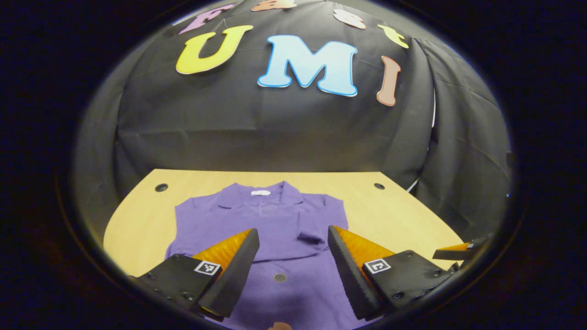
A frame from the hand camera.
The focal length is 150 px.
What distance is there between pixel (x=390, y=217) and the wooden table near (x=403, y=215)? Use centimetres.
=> 6.7 centimetres
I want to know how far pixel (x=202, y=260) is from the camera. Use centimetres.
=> 6.5 centimetres
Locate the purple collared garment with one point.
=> (x=275, y=220)
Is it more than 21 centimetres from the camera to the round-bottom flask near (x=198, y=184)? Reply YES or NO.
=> not visible
